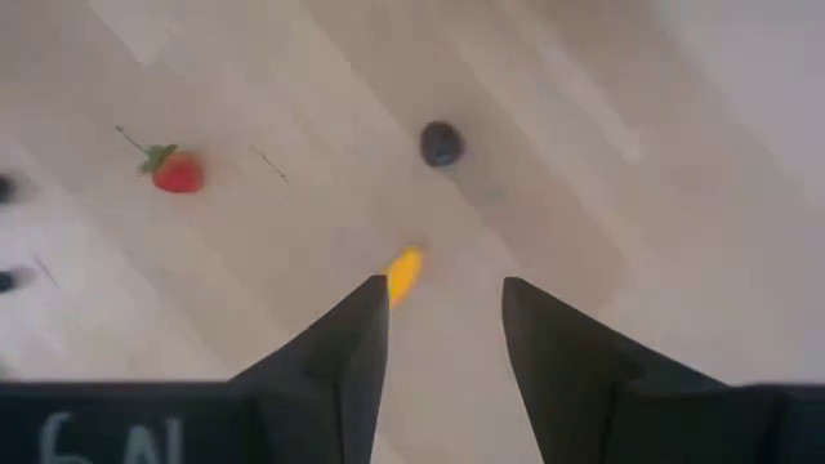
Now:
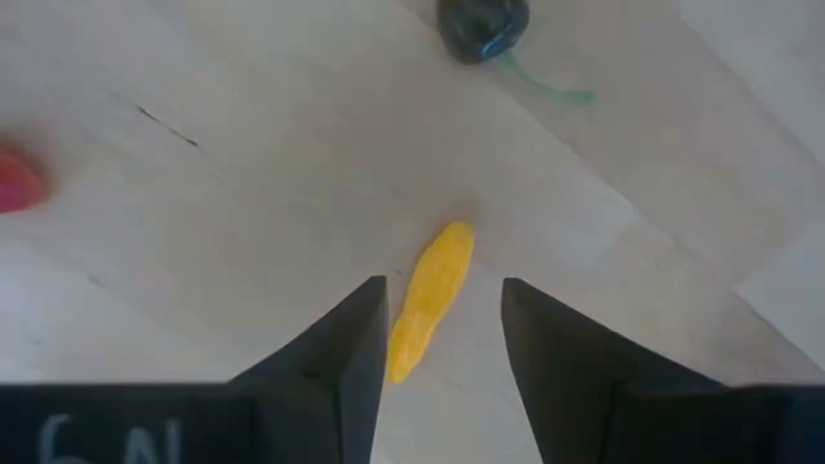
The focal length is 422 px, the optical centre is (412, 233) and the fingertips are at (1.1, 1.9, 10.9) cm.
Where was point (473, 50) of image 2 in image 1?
[434, 160]
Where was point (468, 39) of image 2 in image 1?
[434, 156]
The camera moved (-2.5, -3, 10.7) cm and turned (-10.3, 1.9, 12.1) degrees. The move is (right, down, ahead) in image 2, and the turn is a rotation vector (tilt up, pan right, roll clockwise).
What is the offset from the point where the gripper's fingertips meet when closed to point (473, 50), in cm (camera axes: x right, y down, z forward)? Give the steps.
Same point in image 1: (434, 160)
Lens distortion: small
Without the rotation = (434, 160) rotated by (10.3, -1.9, -12.1) degrees = (396, 77)
Shift in x = 396 - 473 = -77 px
Pixels from centre = 396 - 412 = -16 px
Depth = (focal length * move right - pixels from centre * move ahead) / shift = (422 * (-2.5) - (-16) * 10.7) / (-77) = (-1055 - (-171.2)) / (-77) = -883.8 / (-77) = 11.5 cm
Right of the camera = (x - centre x) * depth / focal length = (473 - 412) * 11.5 / 422 = 1.7 cm
Down from the camera = (y - centre y) * depth / focal length = (50 - 233) * 11.5 / 422 = -5.0 cm
Offset = (right, down, depth) - fingertips = (1.7, -5.0, 11.5) - (1.1, 1.9, 10.9) = (0.6, -6.9, 0.6) cm
Between the fingers? no
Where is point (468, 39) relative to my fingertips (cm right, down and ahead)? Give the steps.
Same point in image 1: (434, 156)
Lens distortion: small
Without the rotation = (434, 156) rotated by (10.3, -1.9, -12.1) degrees = (395, 73)
Shift in x = 395 - 468 = -73 px
Pixels from centre = 395 - 412 = -17 px
Depth = (focal length * move right - pixels from centre * move ahead) / shift = (422 * (-2.5) - (-17) * 10.7) / (-73) = (-1055 - (-181.9)) / (-73) = -873.1 / (-73) = 12.0 cm
Right of the camera = (x - centre x) * depth / focal length = (468 - 412) * 12.0 / 422 = 1.6 cm
Down from the camera = (y - centre y) * depth / focal length = (39 - 233) * 12.0 / 422 = -5.5 cm
Offset = (right, down, depth) - fingertips = (1.6, -5.5, 12.0) - (1.1, 1.9, 10.9) = (0.5, -7.4, 1.1) cm
Between the fingers? no
